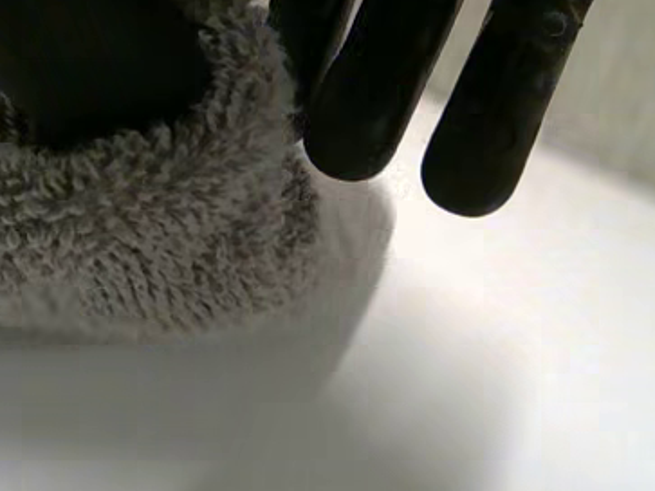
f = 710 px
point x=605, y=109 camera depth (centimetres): 58.7
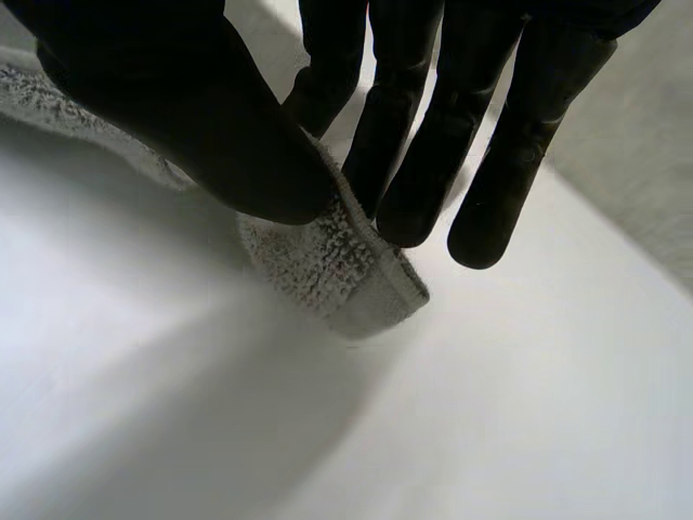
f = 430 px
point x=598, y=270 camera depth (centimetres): 47.9
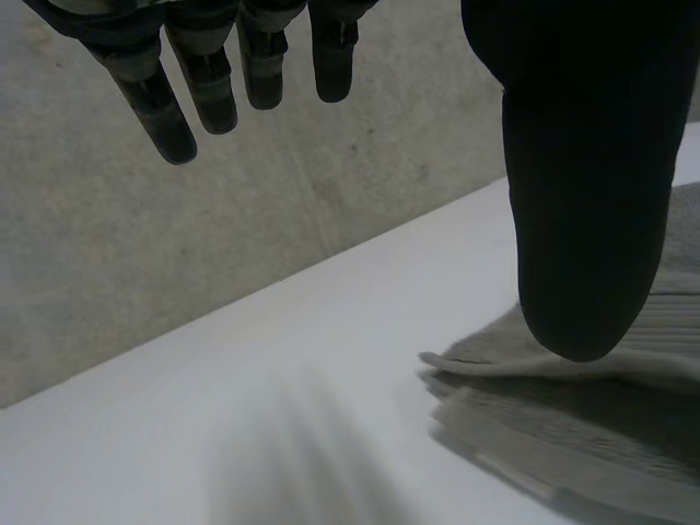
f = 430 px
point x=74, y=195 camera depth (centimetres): 55.8
